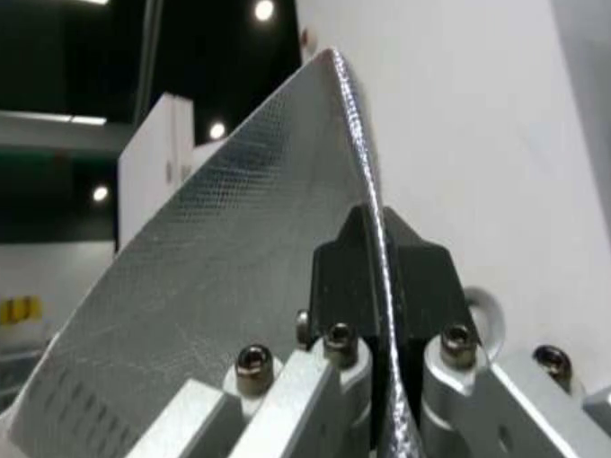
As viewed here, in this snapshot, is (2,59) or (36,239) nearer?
(2,59)

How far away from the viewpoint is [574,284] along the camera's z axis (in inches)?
35.03

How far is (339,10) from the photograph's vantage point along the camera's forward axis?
72.83 inches

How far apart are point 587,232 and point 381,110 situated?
0.81m

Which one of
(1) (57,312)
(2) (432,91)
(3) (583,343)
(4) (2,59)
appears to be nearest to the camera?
(3) (583,343)

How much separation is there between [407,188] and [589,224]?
0.61m

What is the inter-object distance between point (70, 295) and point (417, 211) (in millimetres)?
4671

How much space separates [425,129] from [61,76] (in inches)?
133.22

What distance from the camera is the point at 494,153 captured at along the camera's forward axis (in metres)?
1.08

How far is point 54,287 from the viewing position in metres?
4.94

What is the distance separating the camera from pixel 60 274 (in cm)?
500.9

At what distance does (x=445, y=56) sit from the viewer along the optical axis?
1261mm

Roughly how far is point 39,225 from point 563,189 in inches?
212.60

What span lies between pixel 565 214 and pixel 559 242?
0.163 feet

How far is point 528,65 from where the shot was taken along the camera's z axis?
1001 millimetres

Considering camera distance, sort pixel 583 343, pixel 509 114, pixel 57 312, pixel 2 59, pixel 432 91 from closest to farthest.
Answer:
pixel 583 343 → pixel 509 114 → pixel 432 91 → pixel 2 59 → pixel 57 312

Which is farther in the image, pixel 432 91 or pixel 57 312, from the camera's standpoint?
pixel 57 312

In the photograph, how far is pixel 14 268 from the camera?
190.56 inches

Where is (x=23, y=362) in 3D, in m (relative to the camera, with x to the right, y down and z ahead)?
(-2.016, 0.718, 3.291)

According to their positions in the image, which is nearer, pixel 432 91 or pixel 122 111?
pixel 432 91

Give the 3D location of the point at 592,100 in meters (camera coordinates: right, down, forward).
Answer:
(0.639, -0.215, 0.919)

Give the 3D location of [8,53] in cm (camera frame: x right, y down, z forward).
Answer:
(-220.9, -98.7, 338.6)

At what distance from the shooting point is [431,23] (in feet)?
4.30
